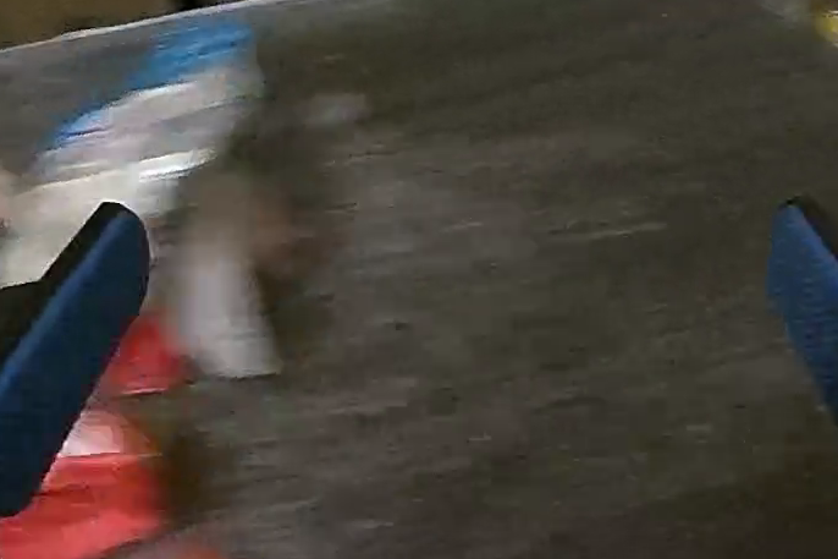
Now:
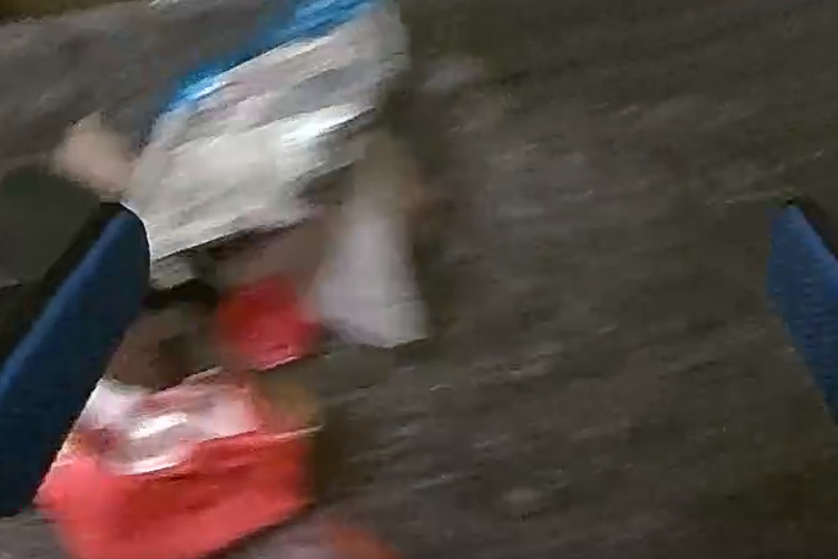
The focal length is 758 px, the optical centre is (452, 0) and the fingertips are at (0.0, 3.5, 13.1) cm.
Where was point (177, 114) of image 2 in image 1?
[53, 154]
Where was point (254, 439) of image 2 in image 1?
[112, 460]
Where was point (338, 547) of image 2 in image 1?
out of view
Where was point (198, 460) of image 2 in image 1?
[63, 478]
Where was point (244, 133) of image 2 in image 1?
[104, 174]
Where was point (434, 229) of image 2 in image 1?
[299, 265]
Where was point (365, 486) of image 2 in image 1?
[220, 510]
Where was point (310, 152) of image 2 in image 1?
[155, 194]
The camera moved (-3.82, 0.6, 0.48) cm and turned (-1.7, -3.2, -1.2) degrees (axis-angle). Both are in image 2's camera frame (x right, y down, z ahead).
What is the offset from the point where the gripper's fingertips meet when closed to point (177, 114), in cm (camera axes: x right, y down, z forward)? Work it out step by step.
Same point in image 1: (53, 154)
Lens distortion: too large to triangulate
Depth ≈ 30.2 cm
Right of the camera ≈ -11.6 cm
Down from the camera ≈ 4.8 cm
Offset = (right, down, depth) - fingertips = (-11.6, 4.8, 30.2) - (0.0, 3.5, 13.1) = (-11.6, 1.3, 17.1) cm
Between the fingers? no
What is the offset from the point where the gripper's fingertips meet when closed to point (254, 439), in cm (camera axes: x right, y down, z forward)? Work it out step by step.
Same point in image 1: (112, 460)
Lens distortion: too large to triangulate
Depth ≈ 17.2 cm
Right of the camera ≈ -5.3 cm
Down from the camera ≈ 11.7 cm
Offset = (right, down, depth) - fingertips = (-5.3, 11.7, 17.2) - (0.0, 3.5, 13.1) = (-5.3, 8.2, 4.1) cm
Between the fingers? no
